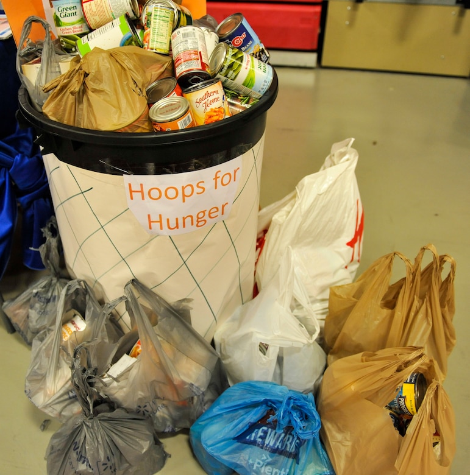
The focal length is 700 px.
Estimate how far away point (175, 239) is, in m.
1.359
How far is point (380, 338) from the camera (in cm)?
152.3
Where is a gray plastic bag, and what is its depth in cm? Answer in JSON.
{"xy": [162, 364], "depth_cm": 142.2}
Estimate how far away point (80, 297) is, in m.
1.556
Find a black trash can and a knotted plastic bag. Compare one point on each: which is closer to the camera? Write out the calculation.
Black trash can: pixel (166, 186), depth ~ 127.6 cm
Knotted plastic bag: pixel (317, 229), depth ~ 166.7 cm
Compare the depths: 127.6 < 166.7
Closer: black trash can
